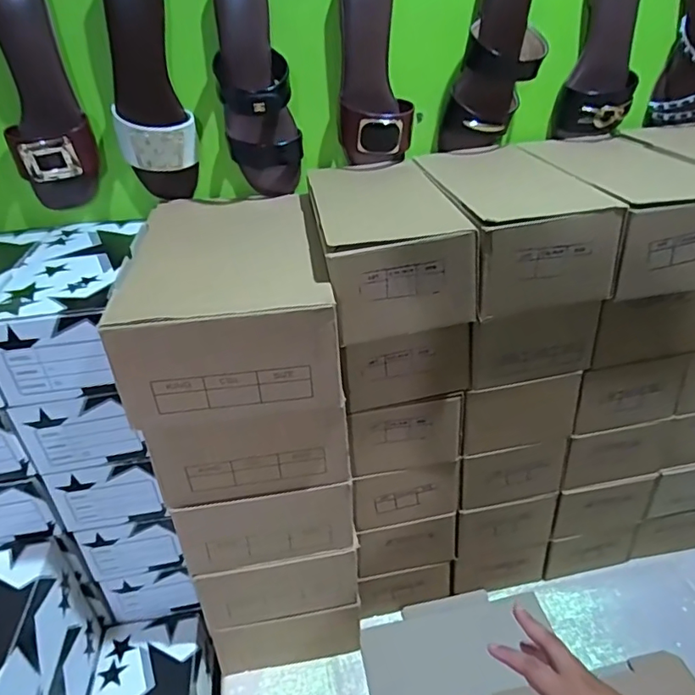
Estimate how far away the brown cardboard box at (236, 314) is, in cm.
57.6
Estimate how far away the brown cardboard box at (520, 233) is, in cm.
59.6
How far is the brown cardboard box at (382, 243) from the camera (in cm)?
59.6
